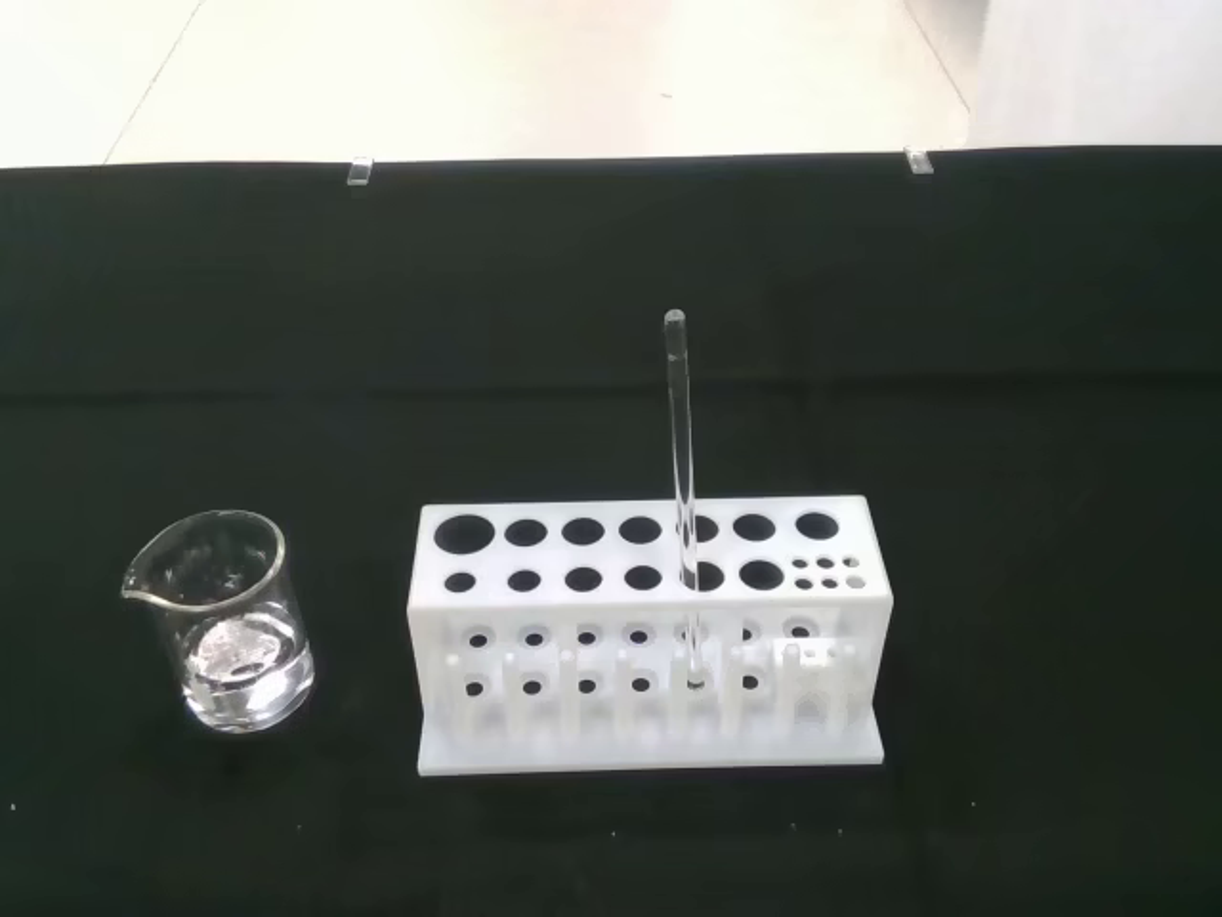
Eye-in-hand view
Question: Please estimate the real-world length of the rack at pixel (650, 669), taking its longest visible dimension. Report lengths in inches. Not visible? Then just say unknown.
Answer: 8.9 inches

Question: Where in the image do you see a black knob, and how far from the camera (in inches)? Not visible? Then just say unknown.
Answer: unknown

